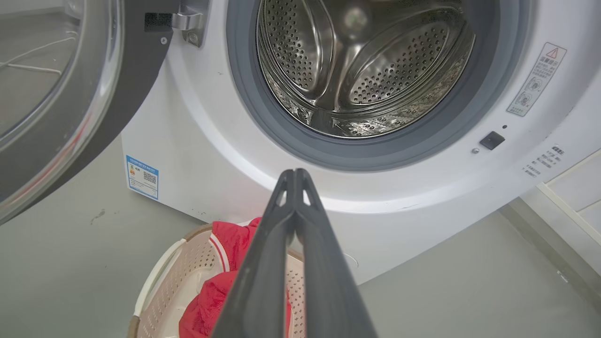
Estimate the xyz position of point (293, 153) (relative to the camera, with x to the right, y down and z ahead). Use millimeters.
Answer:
(-9, -16, 387)

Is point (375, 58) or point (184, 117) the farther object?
point (375, 58)

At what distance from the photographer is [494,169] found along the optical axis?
1.046 feet

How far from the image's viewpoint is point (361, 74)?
658 millimetres

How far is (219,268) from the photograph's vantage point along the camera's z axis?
1.460ft

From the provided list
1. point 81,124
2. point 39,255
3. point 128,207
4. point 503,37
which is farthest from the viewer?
point 128,207

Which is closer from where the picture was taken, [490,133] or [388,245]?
[490,133]

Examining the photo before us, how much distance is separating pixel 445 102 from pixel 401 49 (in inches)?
13.91

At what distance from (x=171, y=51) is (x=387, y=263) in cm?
54.9

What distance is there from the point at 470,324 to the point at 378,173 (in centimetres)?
68.5

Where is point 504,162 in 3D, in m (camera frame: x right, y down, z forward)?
(0.282, -0.002, 0.310)

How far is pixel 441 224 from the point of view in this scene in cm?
39.4

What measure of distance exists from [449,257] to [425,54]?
72.1 cm

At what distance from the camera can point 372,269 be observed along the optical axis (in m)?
0.530

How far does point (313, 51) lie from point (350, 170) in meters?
0.415

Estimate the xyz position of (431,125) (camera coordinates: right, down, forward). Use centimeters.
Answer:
(19.3, -5.5, 33.5)

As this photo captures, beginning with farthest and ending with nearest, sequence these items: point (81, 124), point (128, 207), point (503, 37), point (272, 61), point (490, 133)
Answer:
point (272, 61)
point (128, 207)
point (490, 133)
point (503, 37)
point (81, 124)

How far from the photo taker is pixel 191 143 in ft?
1.279

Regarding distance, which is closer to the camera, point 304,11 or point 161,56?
point 161,56

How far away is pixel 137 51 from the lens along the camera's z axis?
0.234 metres

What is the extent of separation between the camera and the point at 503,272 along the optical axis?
36.40 inches

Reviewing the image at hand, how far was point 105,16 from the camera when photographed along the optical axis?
0.135m

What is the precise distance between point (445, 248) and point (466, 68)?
0.810 metres
